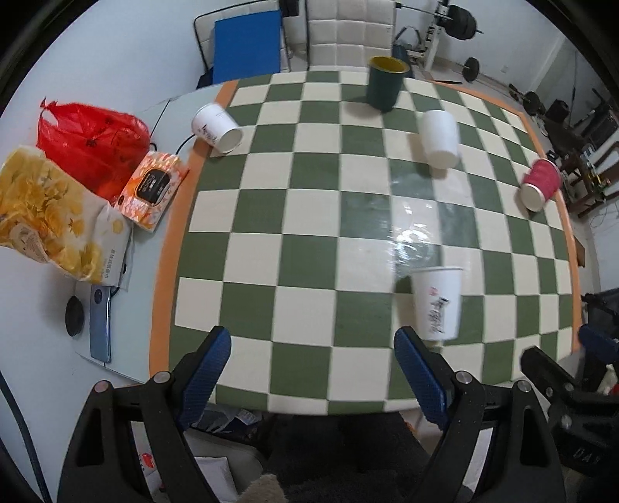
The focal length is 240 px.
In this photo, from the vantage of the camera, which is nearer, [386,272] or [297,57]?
[386,272]

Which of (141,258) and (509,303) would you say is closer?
(509,303)

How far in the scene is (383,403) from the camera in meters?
0.264

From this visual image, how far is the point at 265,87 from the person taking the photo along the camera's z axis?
0.422 meters

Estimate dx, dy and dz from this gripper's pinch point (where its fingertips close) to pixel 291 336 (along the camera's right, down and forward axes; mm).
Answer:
(-25, 61, 163)

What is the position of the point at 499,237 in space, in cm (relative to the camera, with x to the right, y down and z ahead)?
(32.2, -4.2, 31.2)

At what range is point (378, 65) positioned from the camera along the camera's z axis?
1.022 ft

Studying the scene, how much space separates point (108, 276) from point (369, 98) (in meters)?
0.574

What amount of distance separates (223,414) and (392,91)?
1.061 metres

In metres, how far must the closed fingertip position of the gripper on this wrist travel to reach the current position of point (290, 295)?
0.178

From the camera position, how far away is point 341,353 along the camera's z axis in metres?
0.285

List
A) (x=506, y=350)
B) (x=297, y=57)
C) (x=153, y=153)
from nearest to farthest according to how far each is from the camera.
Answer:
(x=506, y=350)
(x=153, y=153)
(x=297, y=57)

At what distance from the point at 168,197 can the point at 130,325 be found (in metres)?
0.230

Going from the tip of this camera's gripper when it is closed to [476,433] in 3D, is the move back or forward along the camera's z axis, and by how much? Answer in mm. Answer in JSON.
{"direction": "back", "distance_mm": 89}

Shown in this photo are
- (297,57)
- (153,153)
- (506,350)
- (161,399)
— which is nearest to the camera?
(161,399)

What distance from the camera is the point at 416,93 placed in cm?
40.1

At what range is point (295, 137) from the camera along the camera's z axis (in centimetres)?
37.3

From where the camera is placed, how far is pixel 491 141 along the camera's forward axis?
36.5 centimetres

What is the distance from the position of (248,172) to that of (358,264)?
0.747ft

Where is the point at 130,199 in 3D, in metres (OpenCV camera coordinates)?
(-0.308, -0.106, 0.306)

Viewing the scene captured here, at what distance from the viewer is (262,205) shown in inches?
13.43

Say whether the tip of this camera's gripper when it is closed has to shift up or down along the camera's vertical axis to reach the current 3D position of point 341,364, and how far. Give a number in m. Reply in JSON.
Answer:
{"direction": "down", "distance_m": 0.097}

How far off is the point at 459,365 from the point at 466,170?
33.5cm

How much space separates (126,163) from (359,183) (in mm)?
446

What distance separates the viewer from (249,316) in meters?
0.301

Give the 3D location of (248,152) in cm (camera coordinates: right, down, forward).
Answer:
(-10.9, -18.9, 37.0)

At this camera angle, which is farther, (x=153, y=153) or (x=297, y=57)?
(x=297, y=57)
